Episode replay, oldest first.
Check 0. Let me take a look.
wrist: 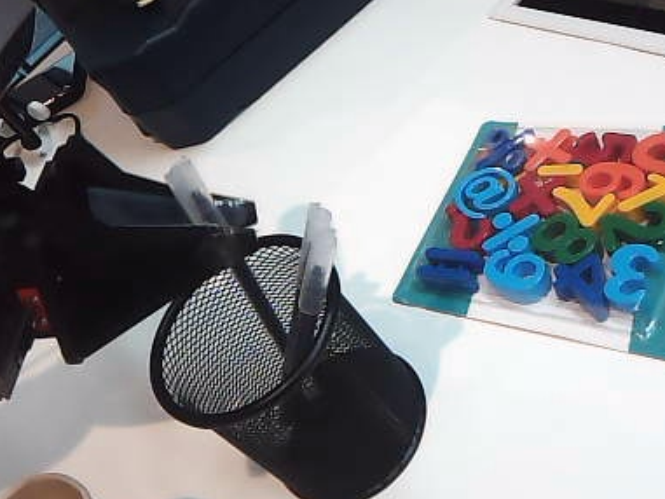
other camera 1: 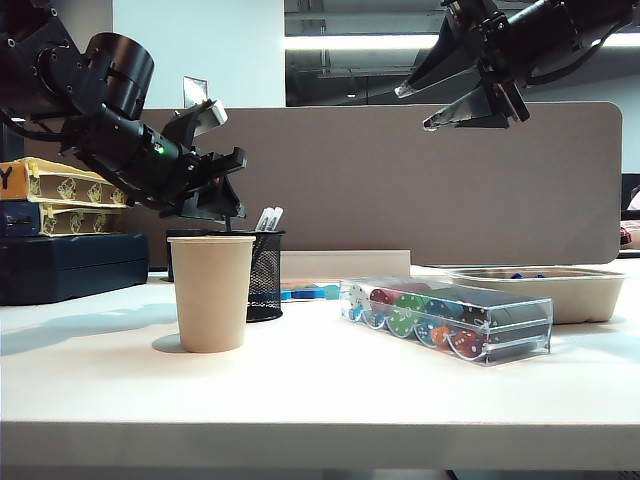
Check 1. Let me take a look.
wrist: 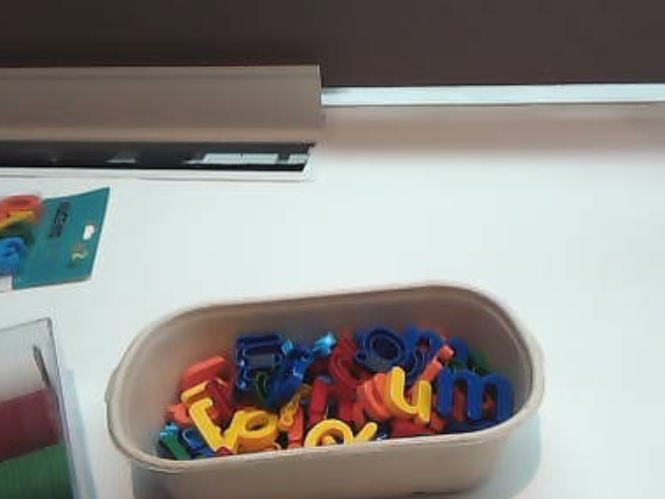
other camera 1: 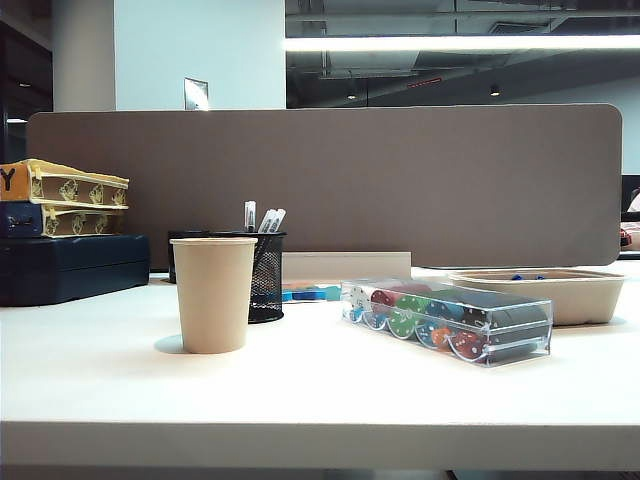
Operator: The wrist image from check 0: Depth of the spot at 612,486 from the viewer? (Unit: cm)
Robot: 31.2 cm
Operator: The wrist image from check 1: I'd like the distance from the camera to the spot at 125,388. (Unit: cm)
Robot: 35.4 cm
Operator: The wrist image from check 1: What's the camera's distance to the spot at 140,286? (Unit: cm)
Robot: 51.0 cm
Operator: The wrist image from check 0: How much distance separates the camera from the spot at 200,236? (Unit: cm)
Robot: 31.2 cm
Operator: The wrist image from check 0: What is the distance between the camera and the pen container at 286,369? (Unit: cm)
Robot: 32.2 cm
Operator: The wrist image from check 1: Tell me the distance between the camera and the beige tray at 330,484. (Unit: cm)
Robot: 32.8 cm
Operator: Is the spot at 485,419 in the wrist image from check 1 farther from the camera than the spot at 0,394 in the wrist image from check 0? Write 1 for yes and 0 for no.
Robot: 1
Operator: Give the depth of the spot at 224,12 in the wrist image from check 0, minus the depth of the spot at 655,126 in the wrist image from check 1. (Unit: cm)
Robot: -9.5 cm
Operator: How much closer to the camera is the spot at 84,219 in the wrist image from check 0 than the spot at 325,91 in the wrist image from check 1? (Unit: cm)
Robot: 45.6 cm
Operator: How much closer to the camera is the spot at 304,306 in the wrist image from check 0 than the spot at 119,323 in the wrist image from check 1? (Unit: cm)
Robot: 16.7 cm
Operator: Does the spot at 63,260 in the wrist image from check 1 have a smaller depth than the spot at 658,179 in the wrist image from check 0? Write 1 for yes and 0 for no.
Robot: 0
